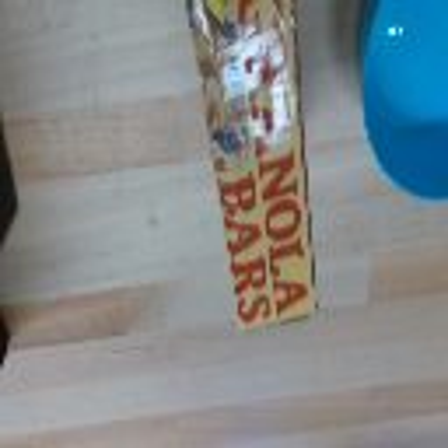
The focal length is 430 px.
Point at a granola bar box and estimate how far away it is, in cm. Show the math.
Position in the image: (264, 159)
Edges: (215, 165), (302, 159)
Size in the image = sqrt((302 - 215)^2 + (165 - 159)^2) = 87 px
Actual size ≈ 3.3 cm
Depth = focal length * actual size / size in the image = 430 * 3.3 / 87 = 16.3 cm
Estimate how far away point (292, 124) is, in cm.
16.0
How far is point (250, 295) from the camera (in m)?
0.189
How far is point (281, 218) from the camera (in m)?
0.175
